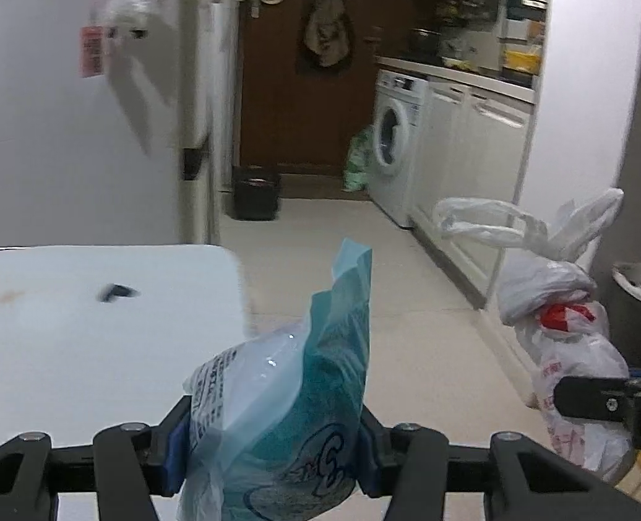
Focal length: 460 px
[request] Point to a teal snack packet.
[reply] (290, 416)
[request] Which of these is closer to the viewer: the point at (431, 36) or the point at (302, 120)? Reply in plain English.
[reply] Going with the point at (431, 36).
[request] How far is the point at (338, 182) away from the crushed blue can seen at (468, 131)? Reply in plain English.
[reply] I'd need a view that shows the crushed blue can, and this one doesn't.
